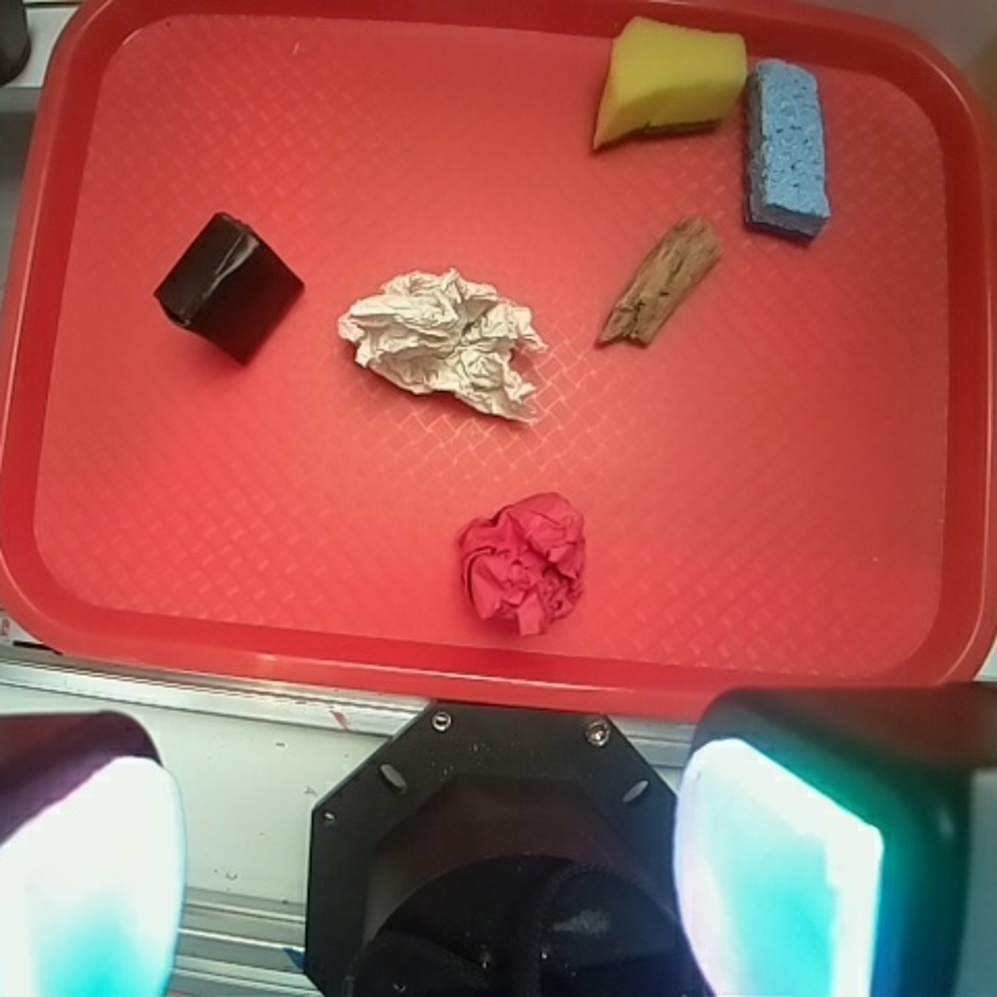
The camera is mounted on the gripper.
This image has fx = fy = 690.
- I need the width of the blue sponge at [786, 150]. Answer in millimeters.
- Somewhere near 31 millimeters.
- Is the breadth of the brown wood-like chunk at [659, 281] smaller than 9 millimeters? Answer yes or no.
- no
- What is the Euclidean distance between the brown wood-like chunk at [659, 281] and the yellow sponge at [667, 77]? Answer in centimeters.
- 8.4 centimeters
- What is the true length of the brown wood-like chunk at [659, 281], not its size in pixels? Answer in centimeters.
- Estimated 6.3 centimeters.
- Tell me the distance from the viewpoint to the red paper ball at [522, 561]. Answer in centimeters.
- Approximately 26.3 centimeters.
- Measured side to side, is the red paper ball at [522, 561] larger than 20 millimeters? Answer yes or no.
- yes
